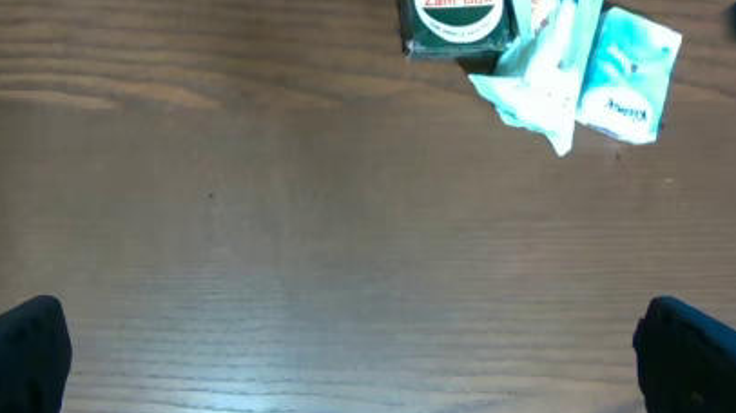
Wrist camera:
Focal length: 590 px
Taking its longest dimension, the packet at column 639, row 44 measures about 78 mm.
From the viewpoint of this photo, the dark green Zam-Buk tin is 361 mm away.
The z-distance from the camera to the packet at column 639, row 44 is 365 mm.
Between the dark green Zam-Buk tin at column 457, row 20 and the packet at column 639, row 44, the distance is 115 mm.
